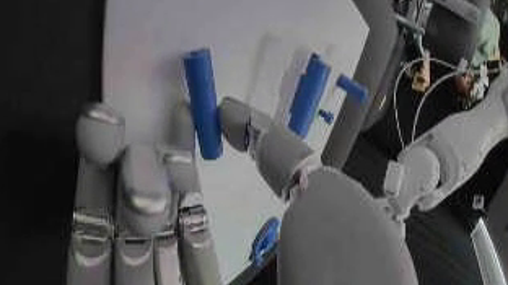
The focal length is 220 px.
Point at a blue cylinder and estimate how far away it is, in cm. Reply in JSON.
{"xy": [197, 67], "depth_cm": 10.4}
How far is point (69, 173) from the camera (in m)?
0.099
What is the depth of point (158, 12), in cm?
8.9
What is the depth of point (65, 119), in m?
0.086
